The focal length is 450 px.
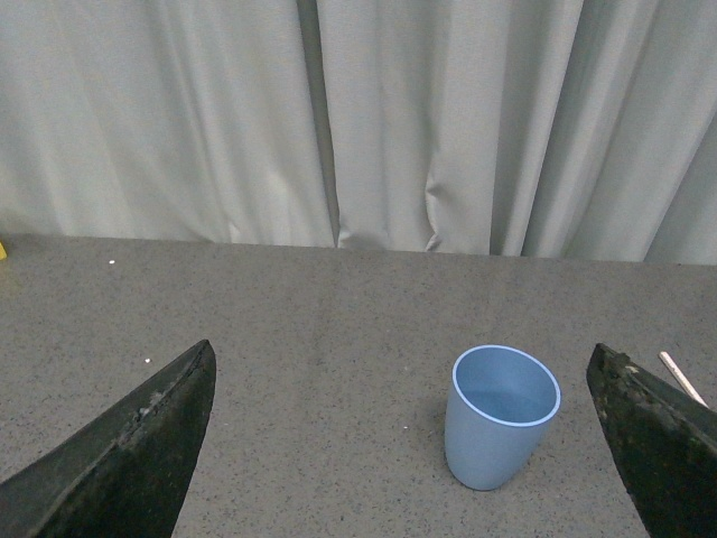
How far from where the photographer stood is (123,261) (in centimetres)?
62.2

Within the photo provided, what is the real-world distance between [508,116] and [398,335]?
1.084 feet

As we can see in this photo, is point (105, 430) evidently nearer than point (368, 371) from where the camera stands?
Yes

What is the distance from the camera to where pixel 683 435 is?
0.071 metres

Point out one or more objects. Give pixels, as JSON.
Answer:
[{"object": "cup", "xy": [499, 420]}]

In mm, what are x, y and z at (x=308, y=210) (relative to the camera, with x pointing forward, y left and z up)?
(642, 71, 94)

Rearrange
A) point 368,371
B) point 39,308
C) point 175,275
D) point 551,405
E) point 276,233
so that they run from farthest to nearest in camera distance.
point 276,233 → point 175,275 → point 39,308 → point 368,371 → point 551,405

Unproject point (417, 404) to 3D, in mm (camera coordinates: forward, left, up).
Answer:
(442, -58, -127)

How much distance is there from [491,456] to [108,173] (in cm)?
58.5

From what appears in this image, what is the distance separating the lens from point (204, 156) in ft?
1.967

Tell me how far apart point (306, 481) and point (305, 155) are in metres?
0.397

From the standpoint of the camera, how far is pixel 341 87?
0.537 metres

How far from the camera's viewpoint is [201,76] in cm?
53.0

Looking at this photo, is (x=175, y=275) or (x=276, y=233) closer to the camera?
(x=175, y=275)

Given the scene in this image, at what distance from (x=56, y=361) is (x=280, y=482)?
277mm

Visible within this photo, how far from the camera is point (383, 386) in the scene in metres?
0.459

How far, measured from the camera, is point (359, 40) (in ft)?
1.667

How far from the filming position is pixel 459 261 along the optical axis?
0.679 metres
